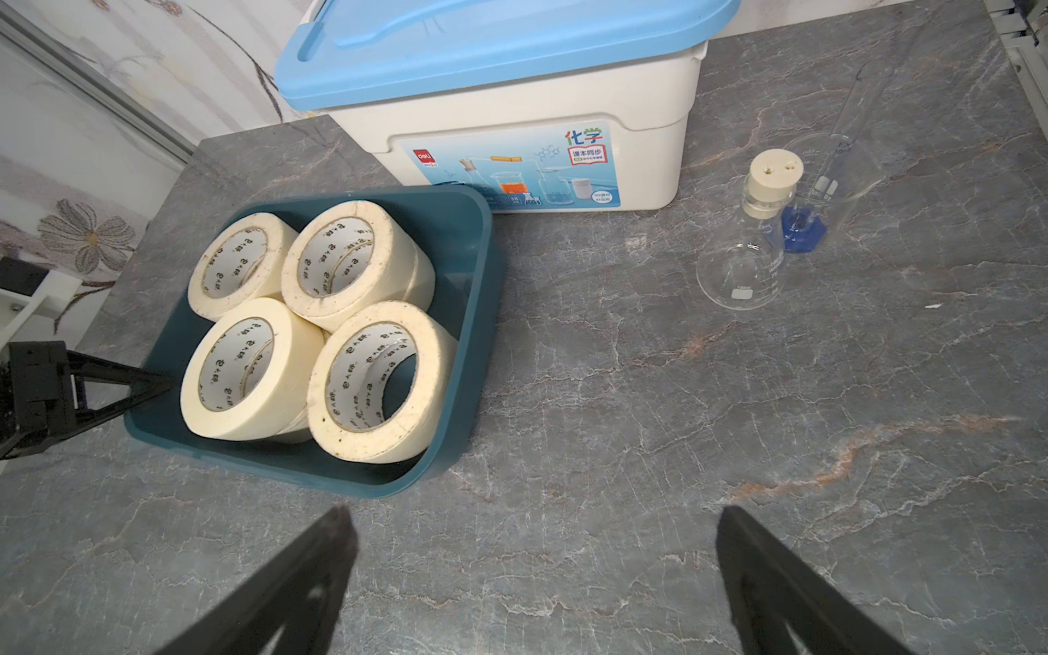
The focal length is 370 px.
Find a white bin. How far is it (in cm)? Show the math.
Pixel: (558, 135)
Endpoints: (292, 105), (691, 105)
Size in pixels = 691 - 292 = 399 px
Actual size ≈ 29.6 cm
Depth = focal length * actual size / size in pixels = 370 * 29.6 / 399 = 27.4 cm
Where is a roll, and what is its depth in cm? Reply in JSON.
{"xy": [391, 333], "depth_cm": 30.5}
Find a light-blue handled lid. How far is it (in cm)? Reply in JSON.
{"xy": [373, 51], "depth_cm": 26.1}
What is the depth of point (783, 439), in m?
0.25
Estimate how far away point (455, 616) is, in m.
0.27
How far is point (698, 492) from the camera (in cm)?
25.4
